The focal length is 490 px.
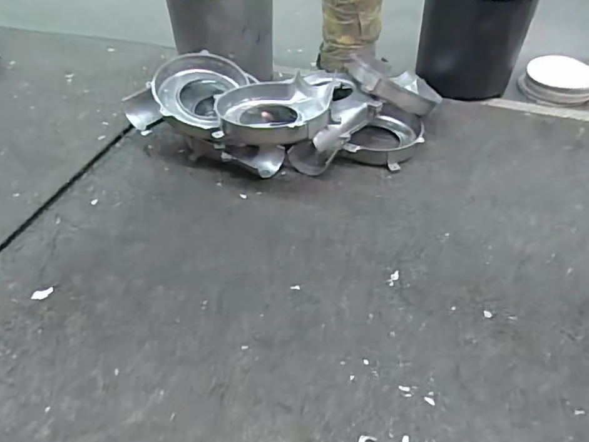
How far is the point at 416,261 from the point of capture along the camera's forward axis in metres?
0.562

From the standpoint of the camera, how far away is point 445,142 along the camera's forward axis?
744 mm

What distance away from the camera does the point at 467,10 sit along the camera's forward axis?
0.750m

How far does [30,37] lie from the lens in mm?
1036

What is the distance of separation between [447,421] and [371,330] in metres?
0.109

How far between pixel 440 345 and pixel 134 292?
32.5cm

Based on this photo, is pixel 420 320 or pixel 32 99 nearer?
pixel 420 320

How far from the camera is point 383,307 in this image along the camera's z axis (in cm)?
51.7

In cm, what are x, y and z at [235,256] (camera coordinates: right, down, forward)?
(-6.9, 4.2, 57.1)

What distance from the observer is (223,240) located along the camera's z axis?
1.937 ft

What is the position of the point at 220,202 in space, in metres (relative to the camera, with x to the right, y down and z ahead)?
(-0.098, -0.024, 0.641)

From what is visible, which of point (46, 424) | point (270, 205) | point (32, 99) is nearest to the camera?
point (46, 424)

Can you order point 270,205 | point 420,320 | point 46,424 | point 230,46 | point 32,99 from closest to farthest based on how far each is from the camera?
1. point 46,424
2. point 420,320
3. point 270,205
4. point 230,46
5. point 32,99

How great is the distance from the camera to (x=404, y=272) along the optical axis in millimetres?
551

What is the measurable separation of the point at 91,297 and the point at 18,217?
0.622ft

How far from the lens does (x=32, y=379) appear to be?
456 millimetres

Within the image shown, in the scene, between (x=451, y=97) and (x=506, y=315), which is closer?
(x=506, y=315)

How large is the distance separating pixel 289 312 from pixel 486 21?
55.8 cm

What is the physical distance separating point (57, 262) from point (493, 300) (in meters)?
0.489

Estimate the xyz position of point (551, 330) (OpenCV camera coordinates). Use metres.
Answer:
(0.258, 0.110, 0.492)

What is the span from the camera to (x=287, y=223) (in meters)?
0.610

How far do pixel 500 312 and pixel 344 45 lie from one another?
0.483 metres

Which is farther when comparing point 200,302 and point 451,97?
point 451,97
